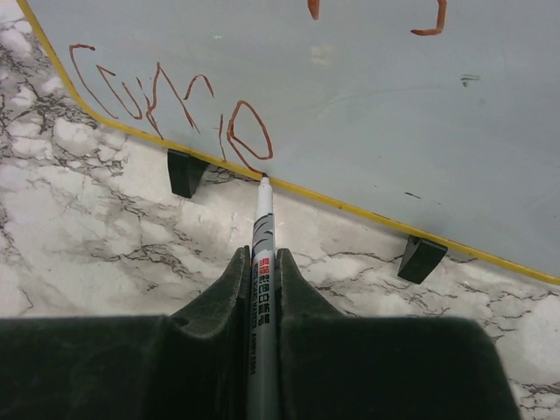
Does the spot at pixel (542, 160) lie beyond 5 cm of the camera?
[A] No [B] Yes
B
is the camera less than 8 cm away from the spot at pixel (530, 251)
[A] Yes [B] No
B
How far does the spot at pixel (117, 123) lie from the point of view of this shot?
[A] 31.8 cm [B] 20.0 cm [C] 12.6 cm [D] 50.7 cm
B
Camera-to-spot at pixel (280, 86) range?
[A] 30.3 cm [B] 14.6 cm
B
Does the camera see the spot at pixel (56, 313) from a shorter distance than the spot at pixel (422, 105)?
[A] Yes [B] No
B
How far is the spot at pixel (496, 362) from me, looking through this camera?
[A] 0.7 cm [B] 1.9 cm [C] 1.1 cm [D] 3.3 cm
D
